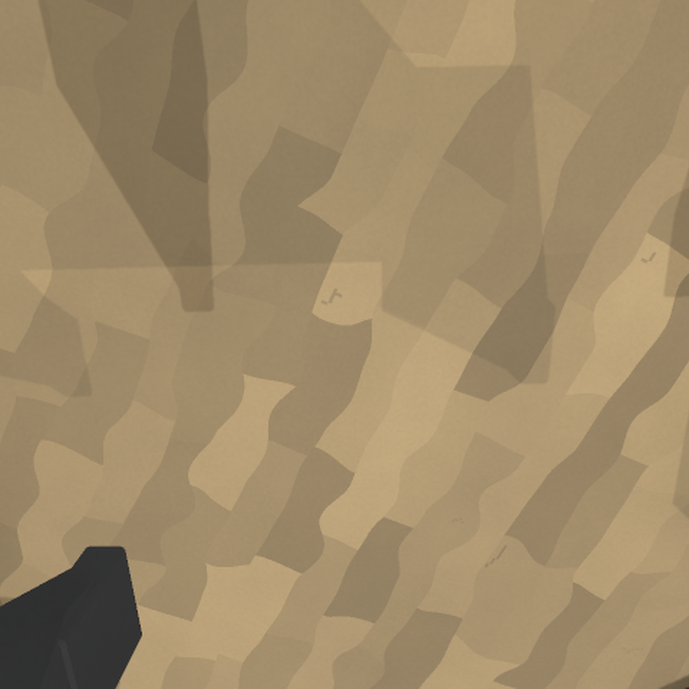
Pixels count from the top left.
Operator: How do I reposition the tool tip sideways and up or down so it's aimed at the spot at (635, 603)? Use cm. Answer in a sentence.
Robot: You point straight at the spot at (635, 603) after moving 5.6 cm right and 4.8 cm down.
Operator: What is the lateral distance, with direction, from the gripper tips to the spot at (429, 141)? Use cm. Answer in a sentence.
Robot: The sideways correction needed to align the end effector with the spot at (429, 141) is 0.3 cm right.
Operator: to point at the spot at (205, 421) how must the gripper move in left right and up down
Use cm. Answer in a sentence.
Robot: To point right at the spot at (205, 421), I need to shift 4.6 cm left and 0.6 cm up.
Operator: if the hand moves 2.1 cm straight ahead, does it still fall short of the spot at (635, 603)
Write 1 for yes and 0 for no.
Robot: 1
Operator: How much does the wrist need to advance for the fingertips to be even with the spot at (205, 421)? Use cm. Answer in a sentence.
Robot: The forward distance from the fingertips along the gripper's axis to the spot at (205, 421) is 4.5 cm.
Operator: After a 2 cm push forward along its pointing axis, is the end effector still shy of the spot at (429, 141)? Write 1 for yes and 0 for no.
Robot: 1
